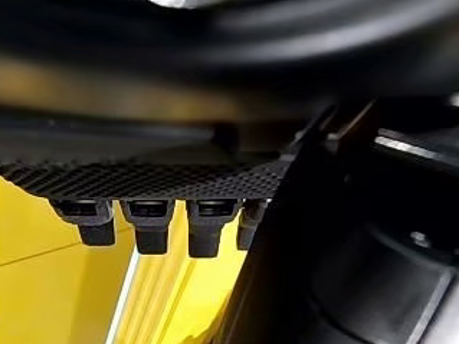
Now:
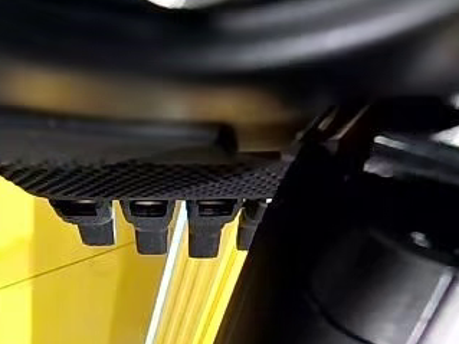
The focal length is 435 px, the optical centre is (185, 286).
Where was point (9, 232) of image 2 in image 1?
out of view
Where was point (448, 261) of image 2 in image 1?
on the gripper
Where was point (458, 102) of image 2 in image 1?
on the gripper
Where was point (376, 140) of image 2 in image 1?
on the gripper
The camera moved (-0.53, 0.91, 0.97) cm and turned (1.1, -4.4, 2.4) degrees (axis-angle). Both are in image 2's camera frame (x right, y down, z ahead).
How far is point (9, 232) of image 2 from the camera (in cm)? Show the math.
In image 1: out of view, so can't triangulate
Depth ≈ 67.2 cm
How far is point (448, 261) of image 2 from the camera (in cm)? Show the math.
In image 1: it moves with the camera, so can't triangulate
Depth ≈ 6.7 cm
